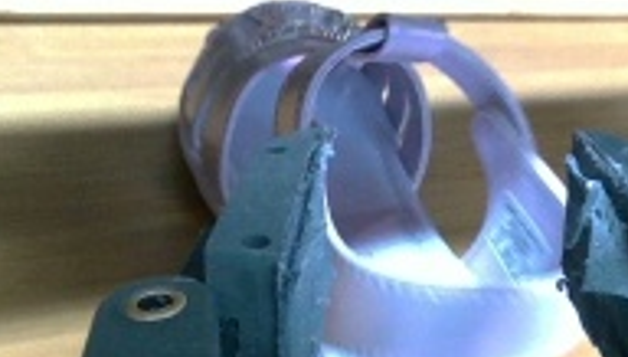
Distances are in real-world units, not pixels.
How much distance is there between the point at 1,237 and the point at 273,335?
138 millimetres

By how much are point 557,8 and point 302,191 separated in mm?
308

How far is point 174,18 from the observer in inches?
11.18

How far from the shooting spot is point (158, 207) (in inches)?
8.30

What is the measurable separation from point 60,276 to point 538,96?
0.202 meters

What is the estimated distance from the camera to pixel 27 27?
0.867 feet

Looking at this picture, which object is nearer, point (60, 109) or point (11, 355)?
point (11, 355)

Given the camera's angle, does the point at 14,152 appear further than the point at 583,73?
No

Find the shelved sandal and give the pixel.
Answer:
(417, 302)

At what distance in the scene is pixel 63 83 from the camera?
244 mm

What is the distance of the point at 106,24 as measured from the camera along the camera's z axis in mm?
274

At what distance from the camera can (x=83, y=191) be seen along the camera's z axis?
8.29 inches

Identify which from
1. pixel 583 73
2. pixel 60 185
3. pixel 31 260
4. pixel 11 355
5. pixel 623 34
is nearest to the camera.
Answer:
pixel 11 355

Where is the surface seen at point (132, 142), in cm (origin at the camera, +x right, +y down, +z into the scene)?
(-5.6, -1.1, 22.9)

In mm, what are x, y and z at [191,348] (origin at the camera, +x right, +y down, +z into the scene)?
(-11, 15, 66)

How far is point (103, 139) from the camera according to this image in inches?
8.99

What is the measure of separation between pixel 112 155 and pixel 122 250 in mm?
38

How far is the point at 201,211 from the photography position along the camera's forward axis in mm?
213
